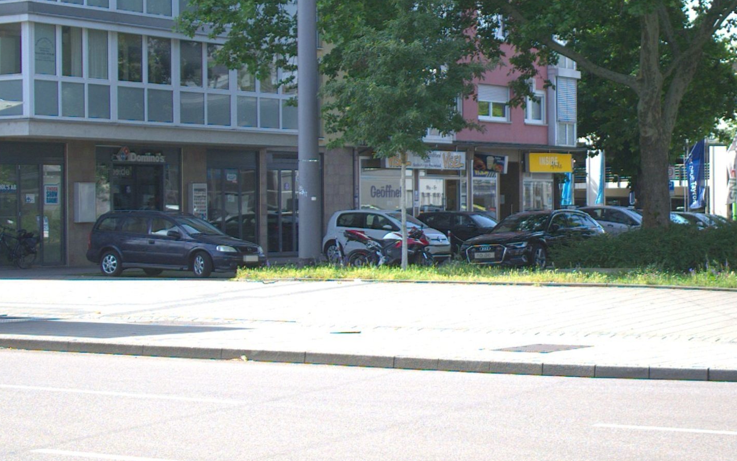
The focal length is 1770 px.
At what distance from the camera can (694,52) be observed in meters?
48.3

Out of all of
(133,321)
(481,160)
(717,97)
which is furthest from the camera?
(481,160)

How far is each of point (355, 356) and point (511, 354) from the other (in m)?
1.61

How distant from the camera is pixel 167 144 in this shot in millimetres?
46333

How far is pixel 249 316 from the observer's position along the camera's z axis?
24954 millimetres

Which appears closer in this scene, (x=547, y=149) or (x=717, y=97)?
(x=717, y=97)

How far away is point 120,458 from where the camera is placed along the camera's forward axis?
34.3ft

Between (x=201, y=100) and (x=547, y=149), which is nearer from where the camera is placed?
(x=201, y=100)

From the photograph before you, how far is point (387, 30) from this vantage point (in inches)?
1456

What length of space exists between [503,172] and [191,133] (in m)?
19.2

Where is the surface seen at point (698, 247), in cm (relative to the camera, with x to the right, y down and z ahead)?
(731, 38, 3920)

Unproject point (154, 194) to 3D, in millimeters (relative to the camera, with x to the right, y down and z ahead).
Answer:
(-5923, -1002, 48865)

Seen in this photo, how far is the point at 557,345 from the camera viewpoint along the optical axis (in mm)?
18708

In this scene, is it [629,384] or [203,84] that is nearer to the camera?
[629,384]

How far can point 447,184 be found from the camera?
64.8 meters

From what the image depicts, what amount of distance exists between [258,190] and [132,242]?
11291 mm

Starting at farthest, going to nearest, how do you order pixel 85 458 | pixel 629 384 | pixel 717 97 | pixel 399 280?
pixel 717 97 > pixel 399 280 > pixel 629 384 > pixel 85 458

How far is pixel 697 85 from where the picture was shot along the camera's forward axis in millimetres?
41977

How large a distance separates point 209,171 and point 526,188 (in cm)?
1874

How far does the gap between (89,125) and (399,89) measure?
41.7 feet

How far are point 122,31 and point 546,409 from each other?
106 ft

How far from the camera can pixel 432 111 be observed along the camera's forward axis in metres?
32.7

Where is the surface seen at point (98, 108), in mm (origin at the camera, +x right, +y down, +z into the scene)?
(-6642, -2963, 43535)
